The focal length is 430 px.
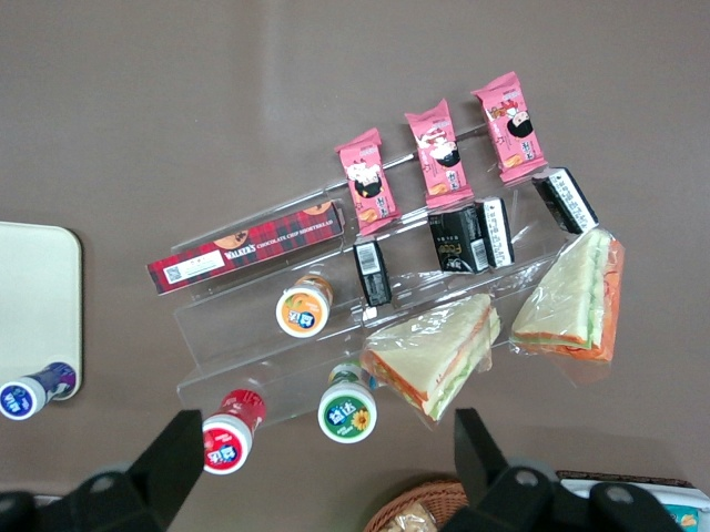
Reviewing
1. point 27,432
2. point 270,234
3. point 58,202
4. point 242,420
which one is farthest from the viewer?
point 27,432

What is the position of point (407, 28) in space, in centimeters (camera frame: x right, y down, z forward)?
(6.4, -31.8, 56.5)

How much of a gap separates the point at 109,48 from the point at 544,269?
639 millimetres

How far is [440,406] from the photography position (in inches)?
14.79

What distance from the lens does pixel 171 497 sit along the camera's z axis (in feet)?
0.380

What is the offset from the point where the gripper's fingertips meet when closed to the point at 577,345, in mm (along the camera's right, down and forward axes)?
(194, 14, 206)

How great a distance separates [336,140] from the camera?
0.588 m

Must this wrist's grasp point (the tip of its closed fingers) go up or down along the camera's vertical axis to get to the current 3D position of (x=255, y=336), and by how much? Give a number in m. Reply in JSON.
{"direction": "down", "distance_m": 0.046}

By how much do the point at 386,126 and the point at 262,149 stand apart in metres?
0.174

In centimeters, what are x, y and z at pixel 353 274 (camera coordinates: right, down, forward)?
(-0.9, 1.1, 58.5)

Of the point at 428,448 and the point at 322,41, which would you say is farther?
the point at 428,448

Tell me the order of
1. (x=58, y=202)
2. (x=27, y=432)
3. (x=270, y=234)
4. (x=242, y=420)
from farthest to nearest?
(x=27, y=432)
(x=58, y=202)
(x=270, y=234)
(x=242, y=420)

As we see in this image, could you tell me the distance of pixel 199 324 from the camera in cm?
60.9

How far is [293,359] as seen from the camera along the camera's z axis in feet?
1.962

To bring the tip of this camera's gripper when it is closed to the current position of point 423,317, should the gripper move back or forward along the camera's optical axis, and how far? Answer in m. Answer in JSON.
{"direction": "forward", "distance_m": 0.279}

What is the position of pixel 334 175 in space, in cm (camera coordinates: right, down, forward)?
(-3.5, -12.6, 59.4)

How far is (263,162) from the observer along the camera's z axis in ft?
1.954

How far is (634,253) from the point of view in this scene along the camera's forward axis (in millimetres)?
595

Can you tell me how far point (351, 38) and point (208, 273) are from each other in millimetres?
362

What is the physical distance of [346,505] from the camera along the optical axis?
0.662 metres

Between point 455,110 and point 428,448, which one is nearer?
point 455,110

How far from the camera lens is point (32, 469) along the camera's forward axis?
675mm

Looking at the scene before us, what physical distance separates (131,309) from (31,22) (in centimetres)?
41.7

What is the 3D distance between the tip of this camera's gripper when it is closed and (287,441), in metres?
0.551

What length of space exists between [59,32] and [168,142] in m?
0.206

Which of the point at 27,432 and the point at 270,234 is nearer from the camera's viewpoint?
the point at 270,234

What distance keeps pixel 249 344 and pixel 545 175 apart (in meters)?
0.441
